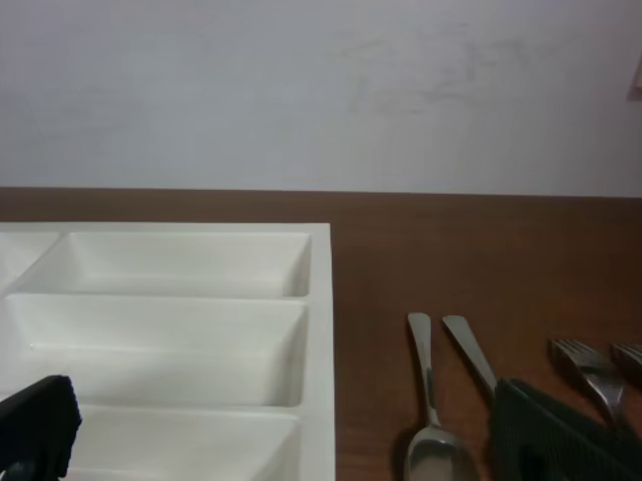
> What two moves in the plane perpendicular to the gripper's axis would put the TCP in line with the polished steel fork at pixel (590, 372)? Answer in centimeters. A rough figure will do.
right by 22 cm and down by 14 cm
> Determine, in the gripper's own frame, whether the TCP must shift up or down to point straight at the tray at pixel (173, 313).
down
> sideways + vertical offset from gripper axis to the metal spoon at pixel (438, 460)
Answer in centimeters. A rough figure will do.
right by 10 cm and down by 16 cm
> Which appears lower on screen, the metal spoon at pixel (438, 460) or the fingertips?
the metal spoon at pixel (438, 460)
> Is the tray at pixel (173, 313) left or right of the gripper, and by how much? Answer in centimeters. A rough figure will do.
left by 8 cm
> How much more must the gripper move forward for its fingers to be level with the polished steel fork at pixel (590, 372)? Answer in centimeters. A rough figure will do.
17 cm
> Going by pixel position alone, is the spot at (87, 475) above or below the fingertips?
below
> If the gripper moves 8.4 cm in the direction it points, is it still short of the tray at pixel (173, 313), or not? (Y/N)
Y
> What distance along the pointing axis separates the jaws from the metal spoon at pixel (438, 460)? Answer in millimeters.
109 mm
